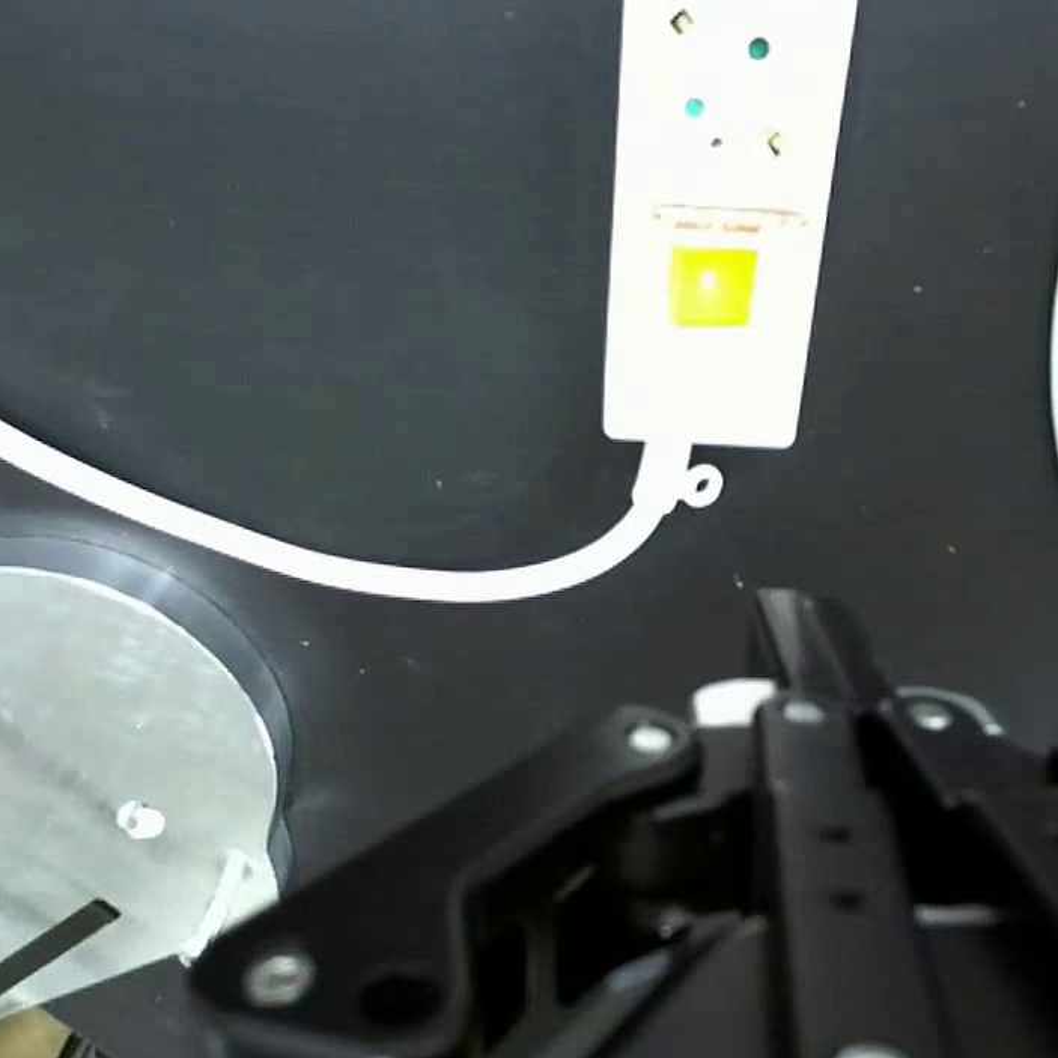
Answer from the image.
In reality, the switch @ (x=711, y=273) is 2.0 centimetres wide.
